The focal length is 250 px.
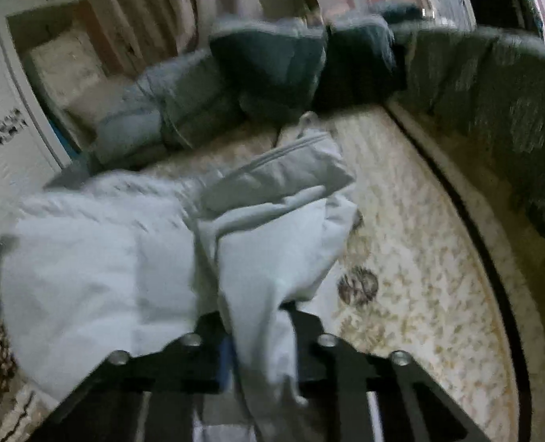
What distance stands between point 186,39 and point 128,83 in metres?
0.61

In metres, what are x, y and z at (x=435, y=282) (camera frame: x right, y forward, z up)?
(0.171, 0.206, -0.061)

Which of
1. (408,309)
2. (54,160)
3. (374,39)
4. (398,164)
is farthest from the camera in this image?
(54,160)

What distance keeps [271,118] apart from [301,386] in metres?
0.73

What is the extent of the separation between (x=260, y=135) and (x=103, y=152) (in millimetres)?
828

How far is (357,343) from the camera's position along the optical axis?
19.7cm

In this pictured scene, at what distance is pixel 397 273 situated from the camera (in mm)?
236

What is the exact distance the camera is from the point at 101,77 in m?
1.37

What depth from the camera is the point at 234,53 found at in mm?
604

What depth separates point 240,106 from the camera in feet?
2.34

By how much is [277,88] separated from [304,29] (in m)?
0.26

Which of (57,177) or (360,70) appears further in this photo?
(57,177)

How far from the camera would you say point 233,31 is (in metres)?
0.58

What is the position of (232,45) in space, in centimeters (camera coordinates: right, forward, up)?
(-11.1, 59.4, 53.6)

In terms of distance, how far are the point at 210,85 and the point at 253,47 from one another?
9.21 inches

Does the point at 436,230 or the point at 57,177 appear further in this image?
the point at 57,177

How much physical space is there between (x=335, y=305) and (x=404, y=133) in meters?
0.40

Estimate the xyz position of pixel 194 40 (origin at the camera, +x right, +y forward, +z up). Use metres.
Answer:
(-0.514, 1.284, 1.268)

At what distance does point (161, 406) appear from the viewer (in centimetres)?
4.4

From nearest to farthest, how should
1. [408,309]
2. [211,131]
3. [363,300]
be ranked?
[408,309] < [363,300] < [211,131]

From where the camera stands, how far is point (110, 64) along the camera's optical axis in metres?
1.39

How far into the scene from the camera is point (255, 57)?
0.58 metres
